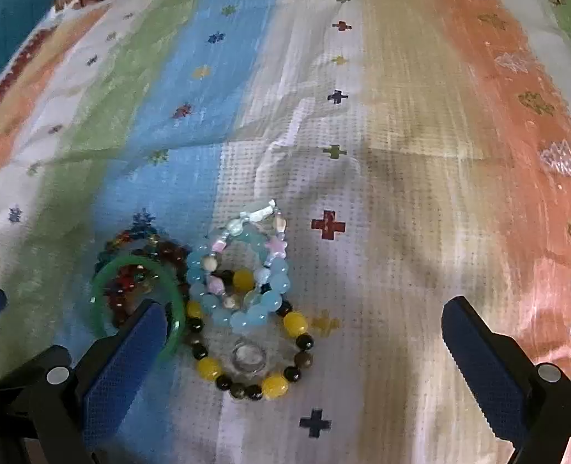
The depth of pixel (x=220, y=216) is 23.3 centimetres.
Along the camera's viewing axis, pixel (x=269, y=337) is 18.9 centimetres out.
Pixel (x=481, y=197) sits 19.9 centimetres from the camera.
